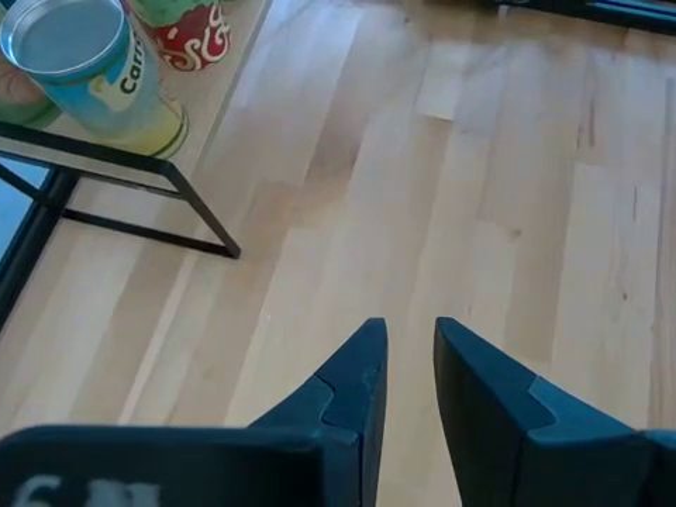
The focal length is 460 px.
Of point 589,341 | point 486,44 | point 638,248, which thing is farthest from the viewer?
point 486,44

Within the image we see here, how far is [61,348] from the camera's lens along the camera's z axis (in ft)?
1.489

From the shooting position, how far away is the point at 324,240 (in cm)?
47.6

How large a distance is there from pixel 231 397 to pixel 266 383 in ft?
0.113

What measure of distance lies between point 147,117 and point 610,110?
0.492 metres

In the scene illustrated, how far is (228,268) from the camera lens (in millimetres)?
471

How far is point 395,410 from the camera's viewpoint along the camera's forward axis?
41.5 cm

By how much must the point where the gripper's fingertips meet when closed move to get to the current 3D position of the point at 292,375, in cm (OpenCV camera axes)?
(-5.9, 9.5, 32.3)

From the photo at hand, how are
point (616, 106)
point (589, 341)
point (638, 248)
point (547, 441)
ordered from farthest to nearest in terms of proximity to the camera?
point (616, 106), point (638, 248), point (589, 341), point (547, 441)

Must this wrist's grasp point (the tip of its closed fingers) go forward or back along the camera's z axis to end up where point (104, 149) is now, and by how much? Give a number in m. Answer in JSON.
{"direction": "forward", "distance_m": 0.206}

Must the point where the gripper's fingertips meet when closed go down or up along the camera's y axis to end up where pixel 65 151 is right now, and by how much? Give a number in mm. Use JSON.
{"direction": "up", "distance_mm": 89}

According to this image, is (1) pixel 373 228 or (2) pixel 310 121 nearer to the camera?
(1) pixel 373 228

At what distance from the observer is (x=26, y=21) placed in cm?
27.2

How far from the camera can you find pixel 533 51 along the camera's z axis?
544mm

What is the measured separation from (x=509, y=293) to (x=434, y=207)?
0.117 m

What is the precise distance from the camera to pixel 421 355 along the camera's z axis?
43.0 cm

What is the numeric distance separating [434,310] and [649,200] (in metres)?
0.268

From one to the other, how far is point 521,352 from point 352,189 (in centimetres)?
23.9

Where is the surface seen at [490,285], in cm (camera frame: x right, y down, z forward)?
(15.4, 3.2, 44.9)

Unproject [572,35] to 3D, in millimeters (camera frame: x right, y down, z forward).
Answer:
(292, -271, 549)

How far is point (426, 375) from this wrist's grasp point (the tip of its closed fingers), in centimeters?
33.6

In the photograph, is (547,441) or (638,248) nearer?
(547,441)

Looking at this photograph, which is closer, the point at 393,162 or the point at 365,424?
the point at 365,424

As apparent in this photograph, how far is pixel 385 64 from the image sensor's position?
54.9 cm

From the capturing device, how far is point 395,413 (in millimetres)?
414

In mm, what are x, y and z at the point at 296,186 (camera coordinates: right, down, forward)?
(-44, -72, 499)

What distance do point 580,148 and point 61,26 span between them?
19.17 inches
